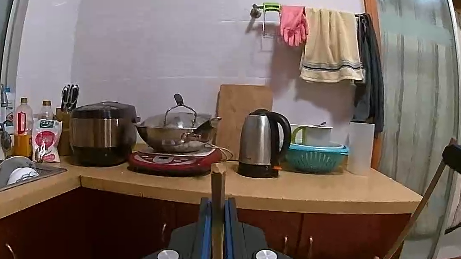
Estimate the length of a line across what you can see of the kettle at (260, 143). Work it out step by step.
Real size ≈ 17.5 cm
Endpoints: (240, 141), (289, 146)
Size in pixels = √((289 - 240)² + (146 - 141)²) = 49 px
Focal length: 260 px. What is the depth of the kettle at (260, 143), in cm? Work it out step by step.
Distance = focal length · real size / size in pixels = 260 · 17.5 / 49 = 92.9 cm
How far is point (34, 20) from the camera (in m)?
1.024
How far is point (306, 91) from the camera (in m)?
1.178
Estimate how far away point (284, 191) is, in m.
0.730
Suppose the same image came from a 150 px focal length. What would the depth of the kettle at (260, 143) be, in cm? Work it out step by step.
Distance = focal length · real size / size in pixels = 150 · 17.5 / 49 = 53.6 cm
